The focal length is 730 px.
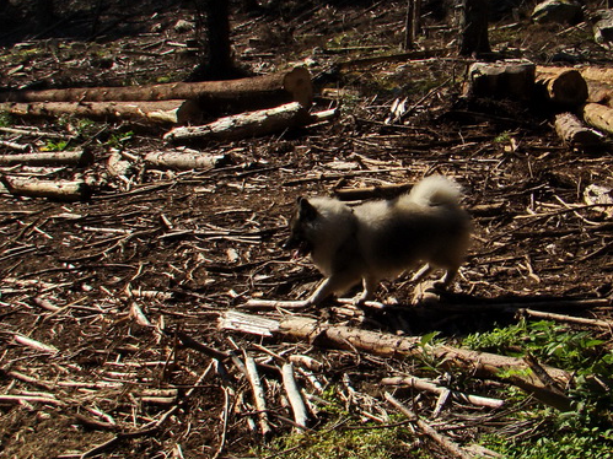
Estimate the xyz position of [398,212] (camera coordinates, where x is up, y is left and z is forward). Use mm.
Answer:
(154, -858, 6681)

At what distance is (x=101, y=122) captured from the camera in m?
15.2

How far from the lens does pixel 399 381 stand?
5.39m

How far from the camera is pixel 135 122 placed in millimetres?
14613

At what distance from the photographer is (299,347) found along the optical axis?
6195 millimetres

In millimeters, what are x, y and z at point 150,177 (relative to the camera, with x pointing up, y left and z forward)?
(810, 2392, 11667)

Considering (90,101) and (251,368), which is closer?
(251,368)

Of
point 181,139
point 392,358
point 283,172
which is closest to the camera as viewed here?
point 392,358

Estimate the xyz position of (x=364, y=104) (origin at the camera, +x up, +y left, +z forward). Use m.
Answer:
(2.40, -1.12, 13.94)

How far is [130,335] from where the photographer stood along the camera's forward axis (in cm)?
677

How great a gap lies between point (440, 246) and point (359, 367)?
1528 mm

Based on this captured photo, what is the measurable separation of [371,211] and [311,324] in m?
1.21

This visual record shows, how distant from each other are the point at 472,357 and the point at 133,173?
7.92m

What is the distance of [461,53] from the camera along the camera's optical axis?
15.8 meters

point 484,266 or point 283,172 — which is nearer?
point 484,266

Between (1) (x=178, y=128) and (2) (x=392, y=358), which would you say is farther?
(1) (x=178, y=128)

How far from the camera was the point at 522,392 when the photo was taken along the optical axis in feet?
16.3

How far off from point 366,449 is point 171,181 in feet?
23.7

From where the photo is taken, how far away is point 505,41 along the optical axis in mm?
19114

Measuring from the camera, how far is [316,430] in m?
5.06

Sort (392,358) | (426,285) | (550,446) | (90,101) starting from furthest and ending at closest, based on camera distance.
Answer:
(90,101), (426,285), (392,358), (550,446)

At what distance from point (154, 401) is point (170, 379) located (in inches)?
12.1

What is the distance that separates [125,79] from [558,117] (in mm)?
13651
